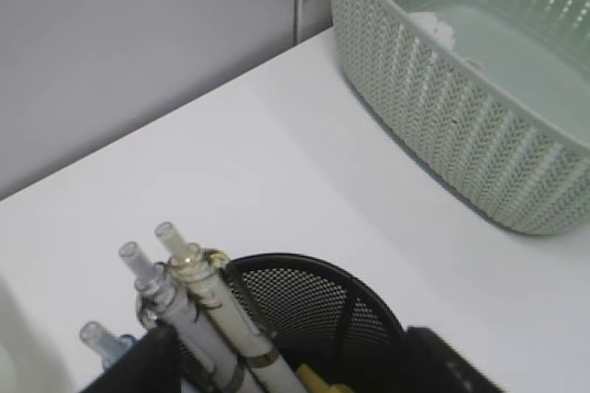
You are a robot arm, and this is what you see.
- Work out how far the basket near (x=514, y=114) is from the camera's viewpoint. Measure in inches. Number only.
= 8.7
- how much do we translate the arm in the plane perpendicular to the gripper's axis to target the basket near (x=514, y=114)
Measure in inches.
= right: 3.7, up: 1.4
